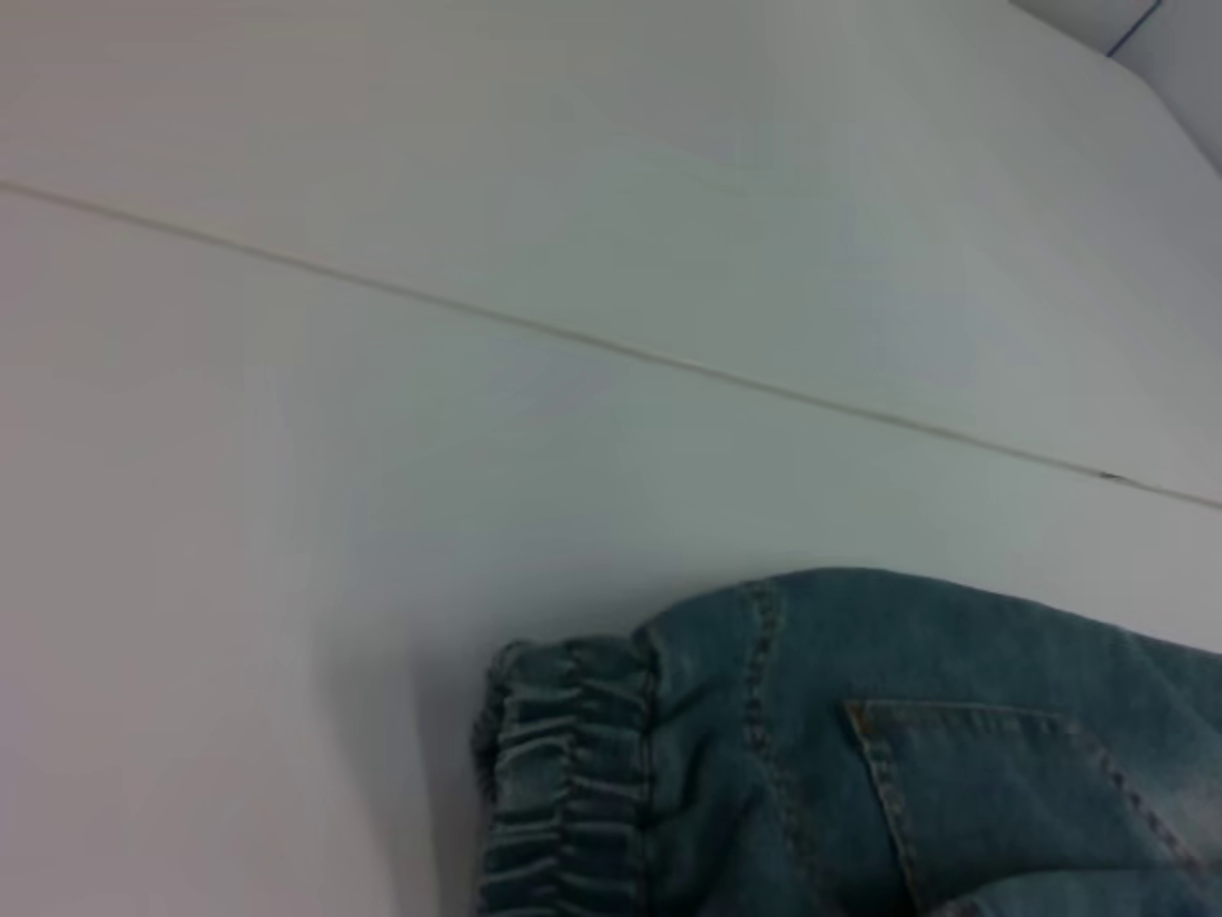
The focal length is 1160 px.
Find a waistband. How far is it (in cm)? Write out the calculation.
Pixel: (562, 753)
Edges: (480, 777), (648, 777)
Apparent size = 648 − 480 = 168 px
Physical size ≈ 3.8 cm
Distance = focal length × physical size / apparent size = 1160 × 3.8 / 168 = 26.2 cm
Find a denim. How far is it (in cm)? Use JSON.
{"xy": [846, 744], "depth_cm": 31.9}
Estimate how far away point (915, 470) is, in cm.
44.0
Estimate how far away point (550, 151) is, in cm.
44.5
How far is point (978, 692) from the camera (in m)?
0.365
